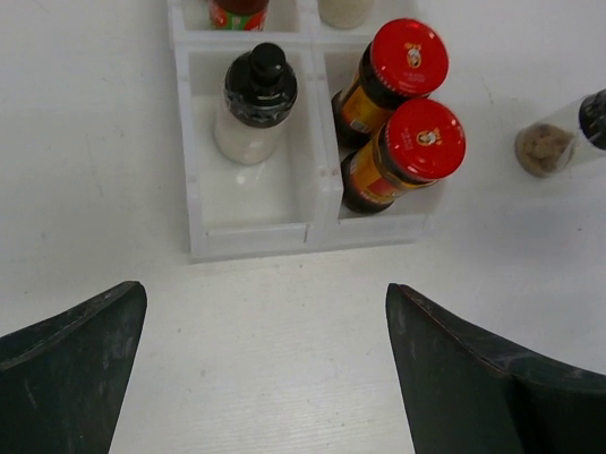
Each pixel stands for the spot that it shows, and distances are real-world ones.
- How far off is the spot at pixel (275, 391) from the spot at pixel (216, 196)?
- ~19.6 centimetres.
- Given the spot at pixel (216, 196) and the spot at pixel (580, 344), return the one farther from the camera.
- The spot at pixel (580, 344).
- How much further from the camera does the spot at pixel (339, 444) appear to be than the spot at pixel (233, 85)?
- ~7.8 centimetres.
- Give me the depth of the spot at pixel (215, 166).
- ~44.1 centimetres.
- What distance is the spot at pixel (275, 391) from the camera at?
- ~41.6 centimetres.
